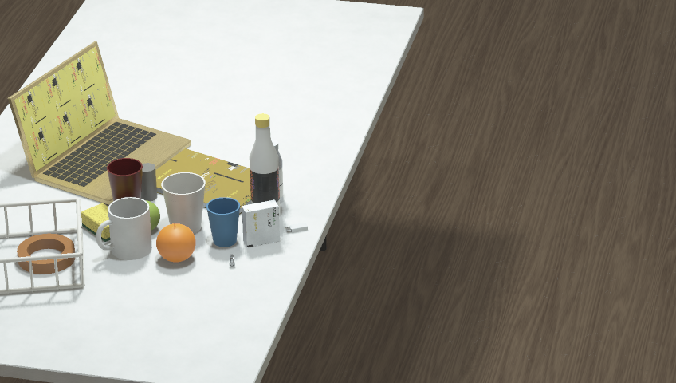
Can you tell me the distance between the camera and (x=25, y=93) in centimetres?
487.1

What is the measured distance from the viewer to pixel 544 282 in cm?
596.9

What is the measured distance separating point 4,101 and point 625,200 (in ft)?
6.206

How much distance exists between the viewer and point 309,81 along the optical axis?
207.91 inches

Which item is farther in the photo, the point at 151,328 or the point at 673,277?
the point at 673,277

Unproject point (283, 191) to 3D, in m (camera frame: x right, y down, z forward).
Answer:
(-0.114, 0.001, 4.815)

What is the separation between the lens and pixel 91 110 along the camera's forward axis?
5.045m

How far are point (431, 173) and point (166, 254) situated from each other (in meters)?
1.973

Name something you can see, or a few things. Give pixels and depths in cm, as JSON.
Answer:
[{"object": "cup", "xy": [223, 220], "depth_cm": 463.0}]

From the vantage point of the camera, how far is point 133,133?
5.057 m

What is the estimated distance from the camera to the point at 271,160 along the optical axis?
15.375 feet

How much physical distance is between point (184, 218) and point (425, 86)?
2.323m

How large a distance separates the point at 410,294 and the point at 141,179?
1.352m

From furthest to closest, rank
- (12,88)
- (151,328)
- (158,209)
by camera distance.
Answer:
(12,88), (158,209), (151,328)

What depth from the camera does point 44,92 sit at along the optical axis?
491.8 cm

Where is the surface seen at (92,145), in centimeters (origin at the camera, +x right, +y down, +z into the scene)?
(-53.7, -10.0, 501.6)

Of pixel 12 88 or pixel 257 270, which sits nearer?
pixel 257 270

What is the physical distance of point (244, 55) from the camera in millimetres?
5399
